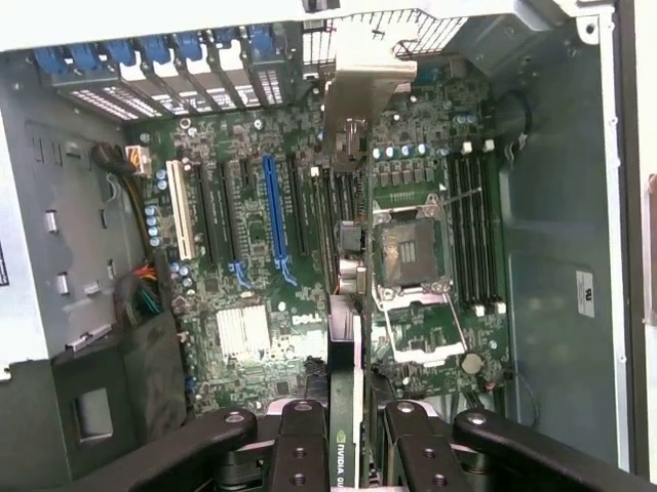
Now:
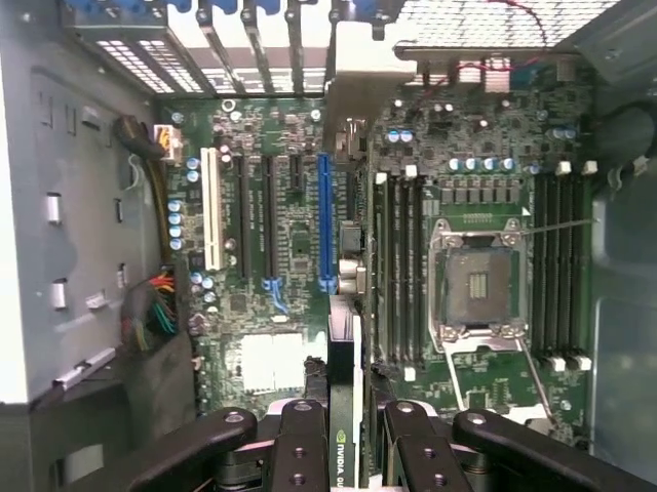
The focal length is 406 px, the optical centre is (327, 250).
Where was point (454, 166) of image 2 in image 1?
[376, 155]
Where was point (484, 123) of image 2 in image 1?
[397, 117]
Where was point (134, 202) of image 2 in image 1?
[116, 210]
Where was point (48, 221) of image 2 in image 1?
[49, 231]
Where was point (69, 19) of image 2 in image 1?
[47, 80]
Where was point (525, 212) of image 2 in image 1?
[441, 187]
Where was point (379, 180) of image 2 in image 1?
[313, 173]
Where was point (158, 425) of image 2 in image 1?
[151, 379]
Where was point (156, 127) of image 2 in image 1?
[127, 148]
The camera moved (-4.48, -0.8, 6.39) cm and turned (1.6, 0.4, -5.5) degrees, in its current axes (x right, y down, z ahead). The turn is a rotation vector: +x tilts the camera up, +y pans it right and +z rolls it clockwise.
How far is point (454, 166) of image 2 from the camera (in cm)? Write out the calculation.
Same point in image 1: (376, 155)
Lens distortion: small
With the camera's turn undone = (376, 155) rotated by (-1.6, -0.4, 5.5) degrees = (381, 172)
Shift in x = 381 - 454 = -73 px
Pixels from centre = 381 - 327 = 54 px
Depth = (focal length * move right - pixels from centre * move ahead) / shift = (406 * (-4.48) - 54 * 6.39) / (-73) = (-1818.88 - 345.06) / (-73) = -2163.94 / (-73) = 29.6 cm
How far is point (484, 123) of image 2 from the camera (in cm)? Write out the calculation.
Same point in image 1: (397, 117)
Lens distortion: small
With the camera's turn undone = (397, 117) rotated by (-1.6, -0.4, 5.5) degrees = (405, 137)
Shift in x = 405 - 484 = -79 px
Pixels from centre = 405 - 327 = 78 px
Depth = (focal length * move right - pixels from centre * move ahead) / shift = (406 * (-4.48) - 78 * 6.39) / (-79) = (-1818.88 - 498.42) / (-79) = -2317.3 / (-79) = 29.3 cm
